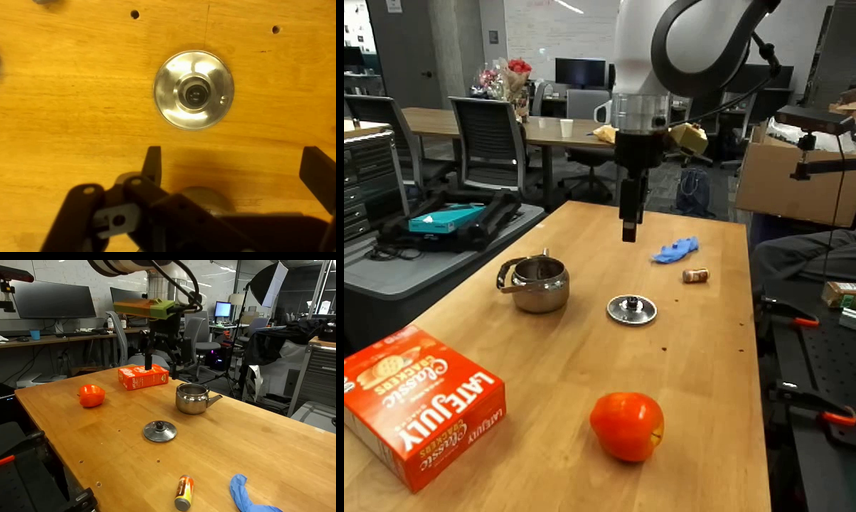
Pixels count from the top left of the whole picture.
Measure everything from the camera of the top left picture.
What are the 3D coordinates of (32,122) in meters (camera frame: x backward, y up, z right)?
(-0.332, 0.004, -0.166)

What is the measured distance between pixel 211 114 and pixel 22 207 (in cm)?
28.7

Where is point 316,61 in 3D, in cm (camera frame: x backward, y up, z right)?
(-29.9, 7.6, 17.4)

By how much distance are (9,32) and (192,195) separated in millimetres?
284

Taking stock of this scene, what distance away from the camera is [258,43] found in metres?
0.29

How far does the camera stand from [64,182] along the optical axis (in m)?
0.36

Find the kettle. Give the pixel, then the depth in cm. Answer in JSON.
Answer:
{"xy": [207, 197], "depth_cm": 32.9}

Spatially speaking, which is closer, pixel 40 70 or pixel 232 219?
pixel 232 219

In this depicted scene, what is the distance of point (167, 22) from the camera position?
0.29 m

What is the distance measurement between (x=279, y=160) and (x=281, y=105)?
76 mm

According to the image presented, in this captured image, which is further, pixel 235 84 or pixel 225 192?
pixel 225 192

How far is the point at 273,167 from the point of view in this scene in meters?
0.34

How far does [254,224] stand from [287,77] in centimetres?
26.1

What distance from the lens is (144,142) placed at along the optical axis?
13.27 inches

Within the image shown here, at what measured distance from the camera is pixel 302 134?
1.079 feet

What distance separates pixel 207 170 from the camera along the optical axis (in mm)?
349

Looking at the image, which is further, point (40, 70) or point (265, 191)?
point (265, 191)

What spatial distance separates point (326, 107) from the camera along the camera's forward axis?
31.6cm
